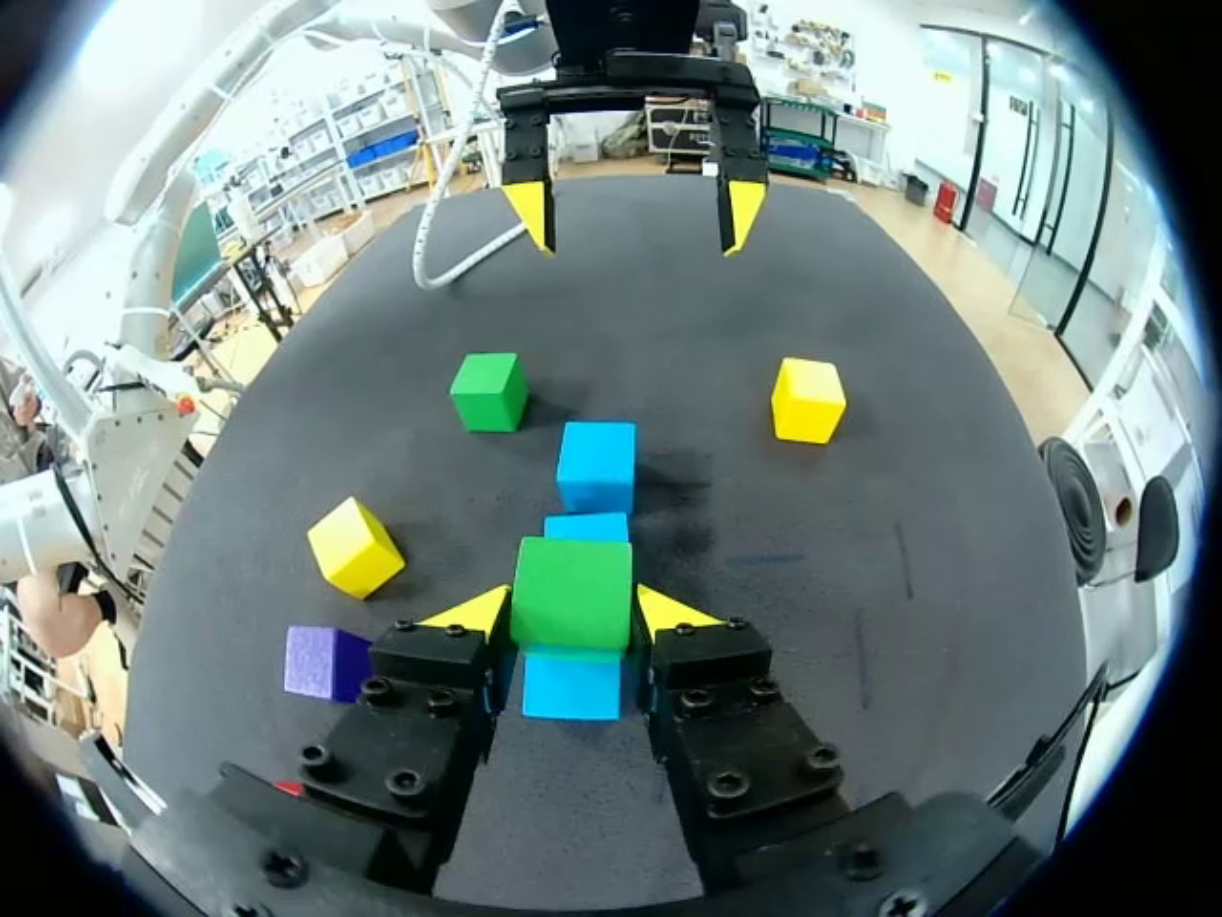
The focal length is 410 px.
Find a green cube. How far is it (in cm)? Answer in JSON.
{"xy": [569, 583], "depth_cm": 10.0}
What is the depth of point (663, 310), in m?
0.263
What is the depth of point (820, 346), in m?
0.228
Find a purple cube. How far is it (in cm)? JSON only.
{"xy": [325, 658], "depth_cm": 11.5}
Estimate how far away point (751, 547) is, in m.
0.158
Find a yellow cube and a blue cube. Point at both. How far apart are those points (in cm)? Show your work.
Yellow cube: pixel (358, 554), depth ≈ 14.5 cm
Blue cube: pixel (596, 472), depth ≈ 15.7 cm
Offset across the image ≈ 10.5 cm
Depth offset = 15.7 - 14.5 = 1.2 cm
Distance = √(offset across the image² + depth offset²) = √(10.5² + 1.2²) = 10.6 cm
